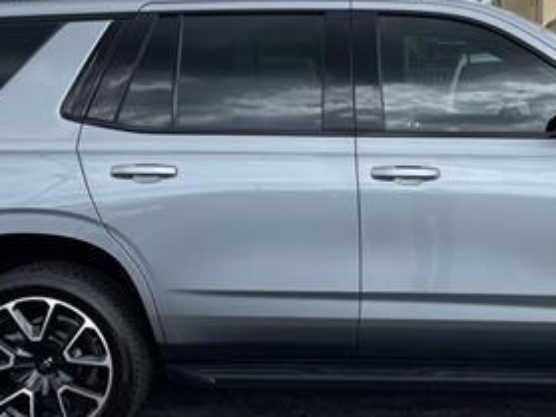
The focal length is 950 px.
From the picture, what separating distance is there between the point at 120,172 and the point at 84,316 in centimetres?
65

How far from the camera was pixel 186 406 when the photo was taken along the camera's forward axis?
4.85 m

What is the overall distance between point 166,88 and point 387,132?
37.7 inches

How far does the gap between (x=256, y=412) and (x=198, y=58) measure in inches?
68.8

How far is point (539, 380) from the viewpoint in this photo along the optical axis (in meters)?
3.80

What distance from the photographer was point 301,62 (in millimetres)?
4025

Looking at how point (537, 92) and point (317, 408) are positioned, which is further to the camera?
point (317, 408)

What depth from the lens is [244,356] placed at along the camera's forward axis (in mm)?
4110

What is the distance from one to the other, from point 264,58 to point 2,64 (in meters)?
1.12

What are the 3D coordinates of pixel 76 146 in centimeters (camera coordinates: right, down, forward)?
(-82, -25, 407)

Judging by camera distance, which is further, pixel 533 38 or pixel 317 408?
pixel 317 408

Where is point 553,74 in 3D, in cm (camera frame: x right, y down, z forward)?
(112, -55, 382)

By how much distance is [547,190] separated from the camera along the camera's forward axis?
367cm

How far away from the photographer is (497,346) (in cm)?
383

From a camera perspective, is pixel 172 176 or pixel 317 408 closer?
pixel 172 176

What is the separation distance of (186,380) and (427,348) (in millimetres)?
1056

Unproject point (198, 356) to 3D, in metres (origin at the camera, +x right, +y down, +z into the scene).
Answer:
(-0.34, 0.64, 4.14)

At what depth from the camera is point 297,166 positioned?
387 cm

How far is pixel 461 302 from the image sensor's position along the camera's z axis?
12.5ft

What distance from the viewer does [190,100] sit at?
4.07 metres

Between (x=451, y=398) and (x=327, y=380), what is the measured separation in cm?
101
